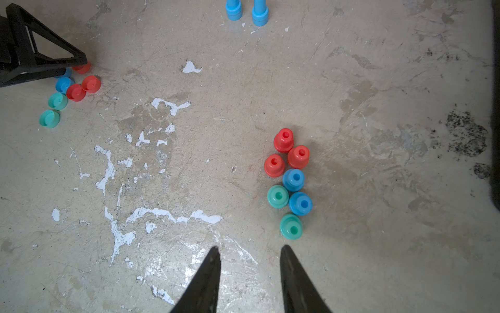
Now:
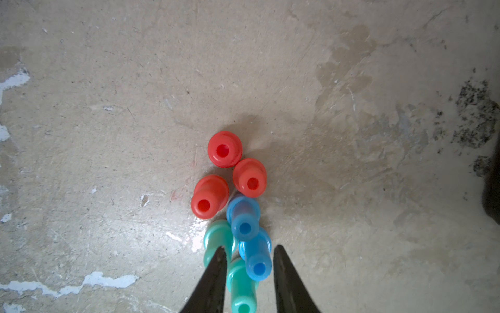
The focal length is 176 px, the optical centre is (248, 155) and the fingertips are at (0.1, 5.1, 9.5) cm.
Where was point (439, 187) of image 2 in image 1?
[445, 183]
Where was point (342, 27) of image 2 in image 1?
[354, 82]
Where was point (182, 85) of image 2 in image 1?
[261, 109]
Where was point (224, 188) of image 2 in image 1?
[283, 161]
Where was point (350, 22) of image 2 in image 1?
[359, 79]
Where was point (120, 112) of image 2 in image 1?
[228, 121]
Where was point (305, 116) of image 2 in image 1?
[333, 128]
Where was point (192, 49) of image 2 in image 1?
[268, 93]
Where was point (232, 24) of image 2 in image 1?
[290, 81]
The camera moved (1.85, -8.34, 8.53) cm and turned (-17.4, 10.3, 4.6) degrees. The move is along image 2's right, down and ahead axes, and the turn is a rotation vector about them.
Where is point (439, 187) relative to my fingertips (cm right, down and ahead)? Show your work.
Same point in image 1: (445, 183)
Lens distortion: small
With the camera's turn undone = (445, 183) rotated by (17.4, -10.3, -4.6) degrees = (386, 116)
Shift in y = 116 − 187 = -71 px
Pixels from centre = 116 − 155 = -39 px
Depth = (focal length × move down − pixels from centre × move ahead) ÷ shift = (176 × (-8.34) − (-39) × 8.53) ÷ (-71) = (-1467.84 − (-332.67)) ÷ (-71) = -1135.17 ÷ (-71) = 16.0 cm
Right of the camera ≈ 17.4 cm
Down from the camera ≈ 2.7 cm
From the fingertips = (right, down, depth) − fingertips = (17.4, 2.7, 16.0) − (0.1, 5.1, 9.5) = (17.3, -2.4, 6.5) cm
Is that point where the fingertips would close? no
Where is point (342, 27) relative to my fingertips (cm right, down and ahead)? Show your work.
Same point in image 1: (354, 82)
Lens distortion: small
With the camera's turn undone = (354, 82) rotated by (17.4, -10.3, -4.6) degrees = (322, 10)
Shift in x = 322 − 342 = -20 px
Pixels from centre = 322 − 248 = 74 px
Depth = (focal length × move right − pixels from centre × move ahead) ÷ shift = (176 × 1.85 − 74 × 8.53) ÷ (-20) = (325.6 − 631.22) ÷ (-20) = -305.62 ÷ (-20) = 15.3 cm
Right of the camera ≈ 8.2 cm
Down from the camera ≈ -10.4 cm
From the fingertips = (right, down, depth) − fingertips = (8.2, -10.4, 15.3) − (0.1, 5.1, 9.5) = (8.1, -15.5, 5.8) cm
Is that point where the fingertips would close? no
